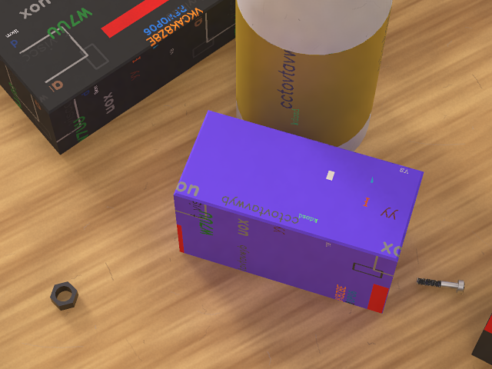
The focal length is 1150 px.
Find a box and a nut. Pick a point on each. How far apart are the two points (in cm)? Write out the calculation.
Box: pixel (294, 210), depth ≈ 42.6 cm
Nut: pixel (61, 289), depth ≈ 46.4 cm
Difference across the image ≈ 9.8 cm
Depth difference = 46.4 - 42.6 = 3.8 cm
Straight-line distance = sqrt(difference across the image^2 + depth difference^2) = sqrt(9.8^2 + 3.8^2) = 10.5 cm
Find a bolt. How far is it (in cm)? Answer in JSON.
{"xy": [443, 284], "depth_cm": 46.4}
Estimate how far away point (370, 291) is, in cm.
44.7
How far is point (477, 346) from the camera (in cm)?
44.4
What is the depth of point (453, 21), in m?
0.531
